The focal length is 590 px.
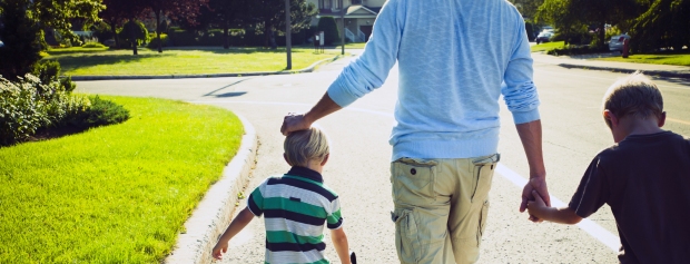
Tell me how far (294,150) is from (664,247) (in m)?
1.59

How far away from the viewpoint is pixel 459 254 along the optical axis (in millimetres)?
2691

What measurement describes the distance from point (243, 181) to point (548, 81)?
13833 millimetres

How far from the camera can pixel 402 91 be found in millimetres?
2553

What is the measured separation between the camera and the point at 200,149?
743 cm

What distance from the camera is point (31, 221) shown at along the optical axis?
178 inches

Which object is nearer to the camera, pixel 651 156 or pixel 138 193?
pixel 651 156

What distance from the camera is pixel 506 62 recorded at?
2.66 meters

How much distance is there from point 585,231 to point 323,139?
9.22 feet

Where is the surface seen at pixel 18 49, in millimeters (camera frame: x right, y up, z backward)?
(-5730, 1445, -10438)

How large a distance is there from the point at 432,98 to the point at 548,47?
4975cm

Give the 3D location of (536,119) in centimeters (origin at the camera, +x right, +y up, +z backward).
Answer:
(88, 6, -274)

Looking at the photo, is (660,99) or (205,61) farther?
(205,61)

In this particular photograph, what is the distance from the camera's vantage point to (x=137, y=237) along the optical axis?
4.11 m

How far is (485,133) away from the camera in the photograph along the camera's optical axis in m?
2.57

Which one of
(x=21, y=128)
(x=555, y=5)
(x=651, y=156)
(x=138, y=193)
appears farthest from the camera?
(x=555, y=5)

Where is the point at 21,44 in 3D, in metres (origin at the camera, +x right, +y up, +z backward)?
(-5.68, 1.55, -10.46)

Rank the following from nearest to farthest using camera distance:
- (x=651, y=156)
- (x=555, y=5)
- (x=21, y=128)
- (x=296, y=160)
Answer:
(x=651, y=156)
(x=296, y=160)
(x=21, y=128)
(x=555, y=5)

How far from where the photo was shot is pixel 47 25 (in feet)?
37.3

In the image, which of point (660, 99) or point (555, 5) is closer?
point (660, 99)

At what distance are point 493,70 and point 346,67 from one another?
627 millimetres

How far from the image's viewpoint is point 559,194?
5723 mm

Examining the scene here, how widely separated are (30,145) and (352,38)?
2851 inches
